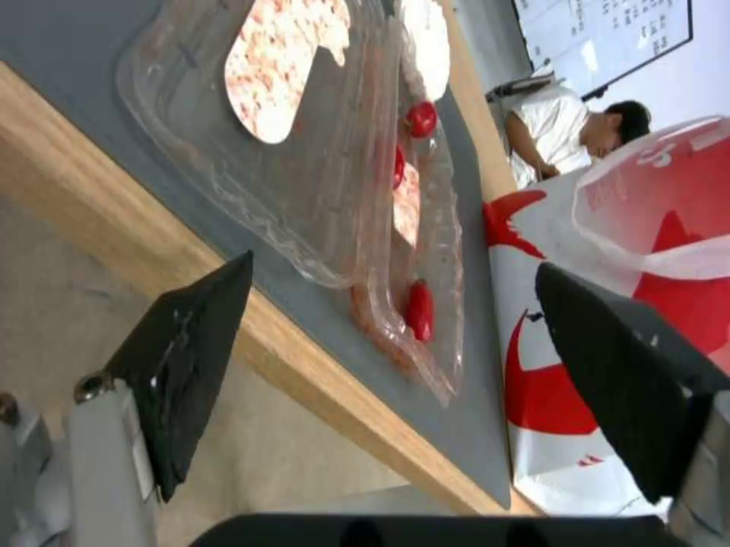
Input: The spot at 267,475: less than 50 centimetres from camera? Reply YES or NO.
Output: NO
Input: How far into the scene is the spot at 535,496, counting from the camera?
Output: Around 40.8 centimetres
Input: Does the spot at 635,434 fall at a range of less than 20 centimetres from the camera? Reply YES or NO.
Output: YES
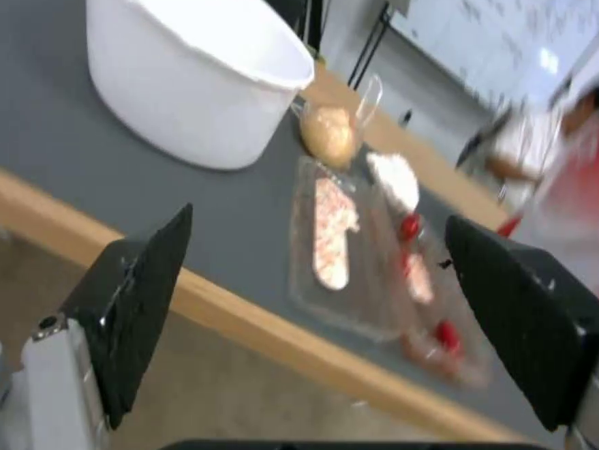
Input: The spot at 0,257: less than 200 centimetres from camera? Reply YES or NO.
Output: YES
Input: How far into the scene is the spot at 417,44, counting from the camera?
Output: Around 270.2 centimetres
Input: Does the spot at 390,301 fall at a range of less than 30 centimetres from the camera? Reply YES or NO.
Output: NO
